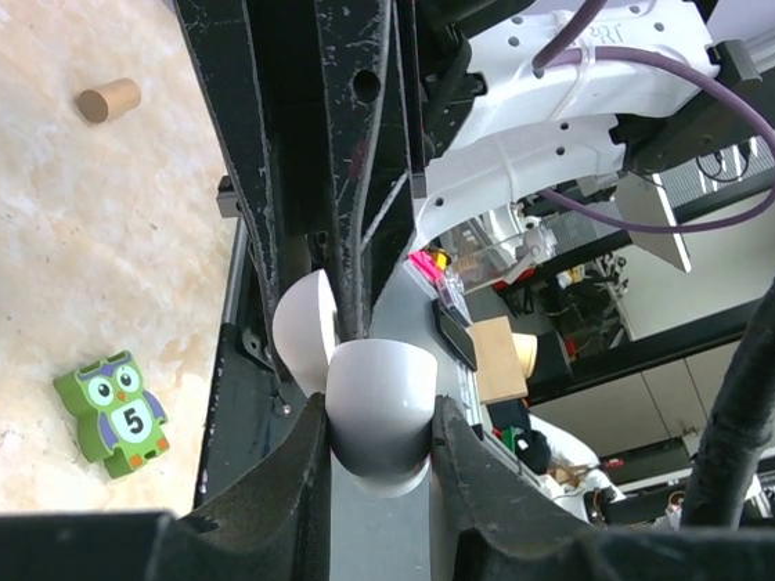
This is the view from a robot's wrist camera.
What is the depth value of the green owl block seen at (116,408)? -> 36.4 cm
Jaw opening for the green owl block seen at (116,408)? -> 5.2 cm
